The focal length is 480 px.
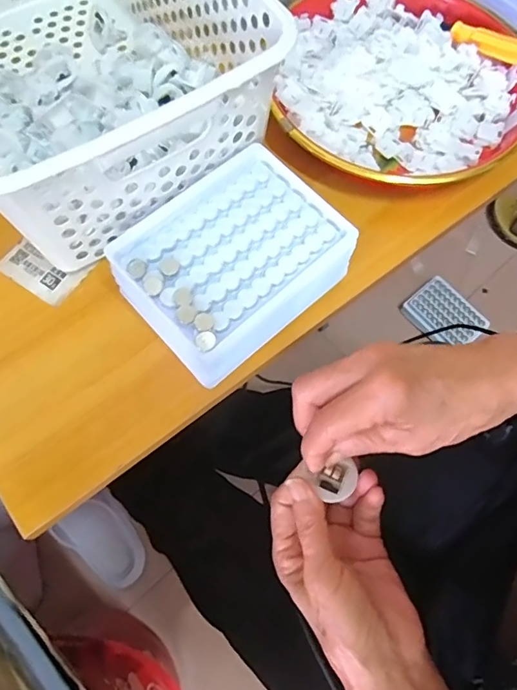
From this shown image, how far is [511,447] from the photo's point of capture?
385mm

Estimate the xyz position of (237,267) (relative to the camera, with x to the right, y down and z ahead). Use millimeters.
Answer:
(-13, -48, 295)

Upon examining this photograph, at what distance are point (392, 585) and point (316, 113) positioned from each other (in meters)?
0.339

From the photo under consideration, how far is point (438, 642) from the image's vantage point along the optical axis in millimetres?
336

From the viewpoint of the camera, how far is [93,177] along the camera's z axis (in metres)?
0.259

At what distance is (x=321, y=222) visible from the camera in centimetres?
31.6

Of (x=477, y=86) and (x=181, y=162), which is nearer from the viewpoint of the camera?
(x=181, y=162)

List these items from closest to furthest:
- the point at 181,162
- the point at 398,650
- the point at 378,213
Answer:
the point at 398,650 < the point at 181,162 < the point at 378,213

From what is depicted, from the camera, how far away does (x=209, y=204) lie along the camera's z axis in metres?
0.310

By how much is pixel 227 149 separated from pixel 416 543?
0.361m

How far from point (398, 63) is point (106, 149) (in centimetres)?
27.7

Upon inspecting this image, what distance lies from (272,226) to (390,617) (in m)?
0.241

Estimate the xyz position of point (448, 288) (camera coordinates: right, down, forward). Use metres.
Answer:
(0.354, -0.105, 0.883)

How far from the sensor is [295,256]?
30.3cm

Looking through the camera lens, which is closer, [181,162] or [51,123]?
[181,162]

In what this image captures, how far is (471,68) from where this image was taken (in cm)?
40.3

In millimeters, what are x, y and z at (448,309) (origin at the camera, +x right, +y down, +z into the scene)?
(346, -64, 867)

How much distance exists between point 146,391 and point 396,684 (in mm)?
215

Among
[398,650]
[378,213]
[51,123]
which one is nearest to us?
[398,650]

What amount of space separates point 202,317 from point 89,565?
601mm

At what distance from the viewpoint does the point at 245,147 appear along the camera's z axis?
0.328 metres

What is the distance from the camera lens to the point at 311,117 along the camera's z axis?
1.228 ft
